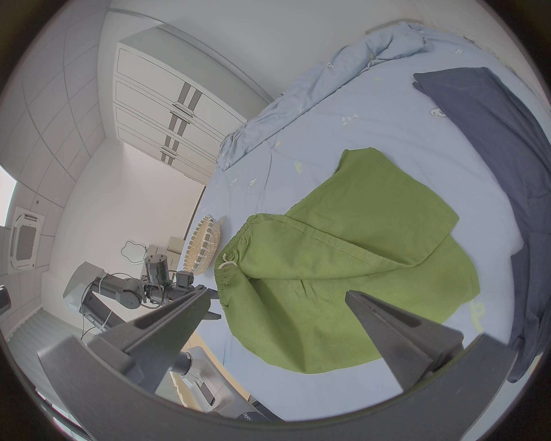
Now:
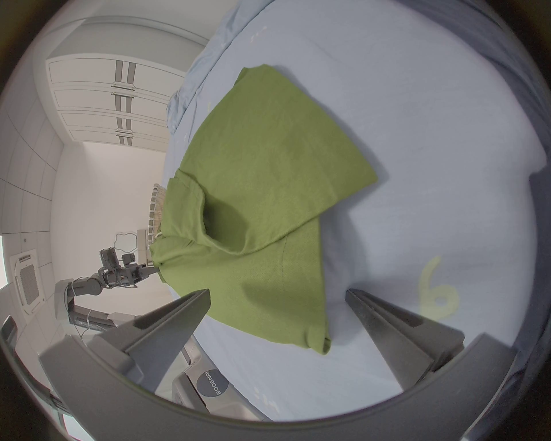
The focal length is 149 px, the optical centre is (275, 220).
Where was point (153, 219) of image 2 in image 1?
[207, 249]
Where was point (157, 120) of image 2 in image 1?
[203, 152]
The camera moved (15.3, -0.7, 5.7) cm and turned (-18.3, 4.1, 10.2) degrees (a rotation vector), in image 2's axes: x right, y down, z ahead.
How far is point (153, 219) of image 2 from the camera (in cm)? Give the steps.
Match in image 1: (207, 249)
Lens distortion: too large to triangulate
Estimated depth ≈ 42.2 cm
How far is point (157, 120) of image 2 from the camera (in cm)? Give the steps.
Match in image 1: (203, 152)
Lens distortion: too large to triangulate
Estimated depth ≈ 117.5 cm
